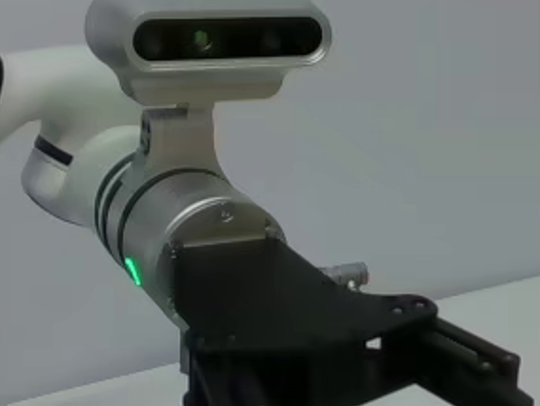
Operator: Camera-to-spot at pixel column 539, row 118 range? Answer in a sentence.
Robot: From the look of it, the spot at pixel column 539, row 118 is 94.5 cm from the camera.
Operator: how far away is the spot at pixel column 150, row 353 from the camera in this shot
Answer in a sentence.
Robot: In this image, the depth of the spot at pixel column 150, row 353 is roughly 90.0 cm.
Operator: distance camera the spot at pixel column 535, row 74
Answer in a sentence.
Robot: The spot at pixel column 535, row 74 has a depth from the camera of 93.8 cm.
Operator: The spot at pixel column 368, row 124 to the spot at pixel column 501, row 372, how far? Answer in a sentence.
Robot: The distance from the spot at pixel column 368, row 124 to the spot at pixel column 501, row 372 is 55.3 cm.
Operator: What's the distance to the spot at pixel column 63, row 69 from the camera position? Answer in a sentence.
Robot: The spot at pixel column 63, row 69 is at a depth of 58.1 cm.
